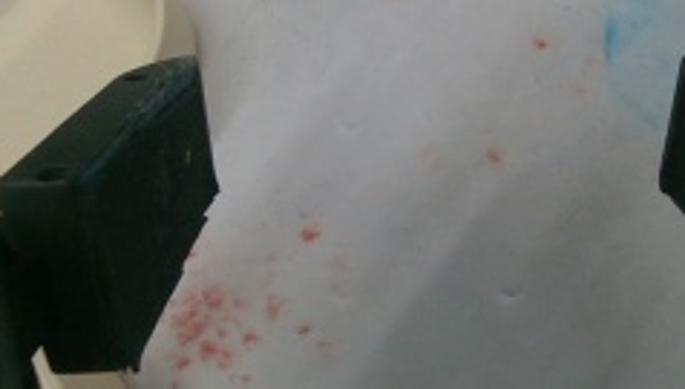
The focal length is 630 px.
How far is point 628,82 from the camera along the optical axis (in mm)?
128

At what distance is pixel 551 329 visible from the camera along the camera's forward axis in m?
0.120

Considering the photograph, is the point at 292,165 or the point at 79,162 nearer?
the point at 79,162

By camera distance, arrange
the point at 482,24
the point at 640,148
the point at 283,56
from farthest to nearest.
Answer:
the point at 283,56, the point at 482,24, the point at 640,148

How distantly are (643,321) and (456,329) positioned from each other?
3.6 cm

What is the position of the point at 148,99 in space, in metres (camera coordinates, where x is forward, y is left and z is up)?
(0.093, 0.028, 0.014)

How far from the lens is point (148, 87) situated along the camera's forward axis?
9.7cm

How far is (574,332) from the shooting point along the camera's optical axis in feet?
0.389

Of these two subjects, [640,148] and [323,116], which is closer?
[640,148]

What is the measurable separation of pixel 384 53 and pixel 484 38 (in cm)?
2.6

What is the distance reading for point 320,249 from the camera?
5.72 inches

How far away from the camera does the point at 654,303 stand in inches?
4.49

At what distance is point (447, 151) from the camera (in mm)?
140

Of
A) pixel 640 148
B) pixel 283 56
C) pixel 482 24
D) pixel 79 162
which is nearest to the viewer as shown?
pixel 79 162

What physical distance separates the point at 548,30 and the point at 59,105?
143 millimetres

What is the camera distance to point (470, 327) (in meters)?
0.127

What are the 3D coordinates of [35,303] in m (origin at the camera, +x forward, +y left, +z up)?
(0.080, 0.036, -0.013)

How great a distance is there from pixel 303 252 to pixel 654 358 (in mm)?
76

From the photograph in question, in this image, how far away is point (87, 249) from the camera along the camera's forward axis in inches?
3.03

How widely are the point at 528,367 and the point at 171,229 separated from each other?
71mm

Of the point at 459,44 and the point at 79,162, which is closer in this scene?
the point at 79,162

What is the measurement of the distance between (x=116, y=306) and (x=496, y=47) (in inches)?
3.97

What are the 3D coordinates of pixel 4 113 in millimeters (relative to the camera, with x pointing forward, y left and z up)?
(201, 103, 25)
